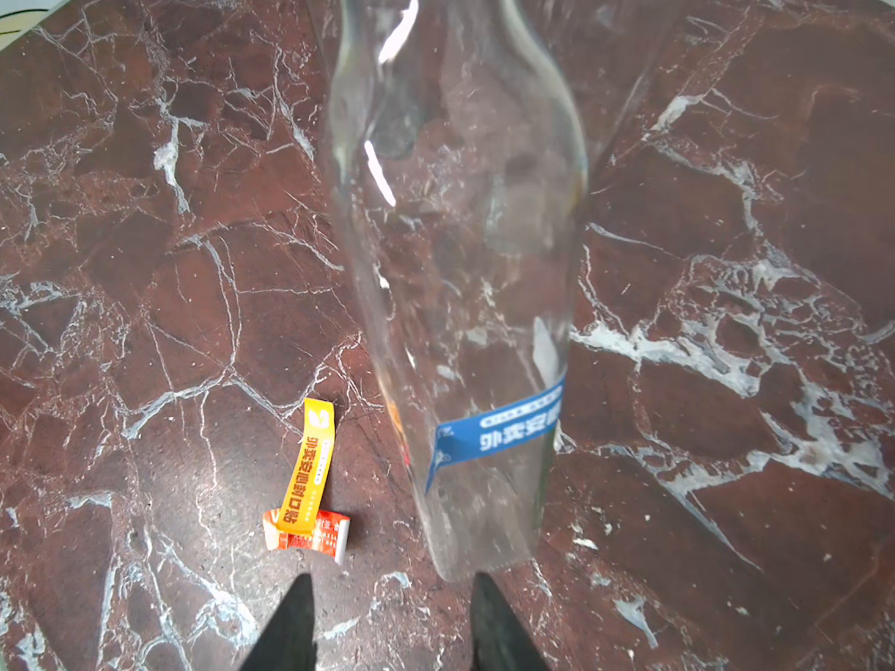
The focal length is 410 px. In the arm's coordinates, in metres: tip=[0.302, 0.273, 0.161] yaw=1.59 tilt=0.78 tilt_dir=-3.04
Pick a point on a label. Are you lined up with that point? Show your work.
Label: at (303, 496)
Where the gripper would land if lowered straight down: (411, 540)
Error right in the picture ≈ -0.063 m
Error up in the picture ≈ 0.022 m
Picture right, in the arm's axes = (cos(yaw), sin(yaw)) = (cos(1.59), sin(1.59)) = (-0.019, 1.000)
Picture up, in the arm's axes = (-sin(yaw), cos(yaw)) = (-1.000, -0.019)
Move = error right × picture right + error up × picture up = -0.063 × (-0.019, 1.000) + 0.022 × (-1.000, -0.019) = (-0.021, -0.063) m
Goal = tip + move = (0.302, 0.273) + (-0.021, -0.063) = (0.281, 0.210) m
Distance to move = √((-0.021)² + (-0.063)²) = 0.066 m
Lined up (within 0.02 m)? 0.066 ≥ 0.02, so no
